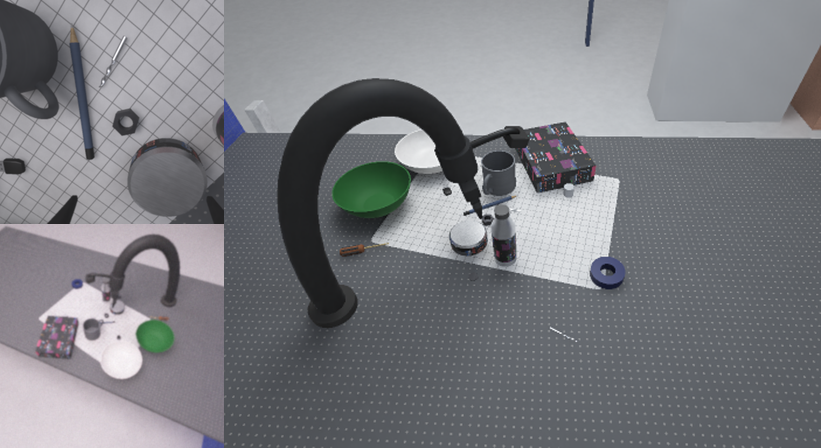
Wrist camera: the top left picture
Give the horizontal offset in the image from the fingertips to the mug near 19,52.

Just about 9.4 cm left.

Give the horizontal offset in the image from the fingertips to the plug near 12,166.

Just about 16.0 cm left.

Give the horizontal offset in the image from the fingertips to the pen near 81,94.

Just about 6.5 cm left.

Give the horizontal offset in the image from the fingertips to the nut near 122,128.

Just about 2.1 cm left.

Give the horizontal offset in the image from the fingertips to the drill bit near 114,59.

Just about 2.9 cm left.

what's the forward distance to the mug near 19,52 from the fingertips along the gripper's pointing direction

The mug near 19,52: 5.2 cm.

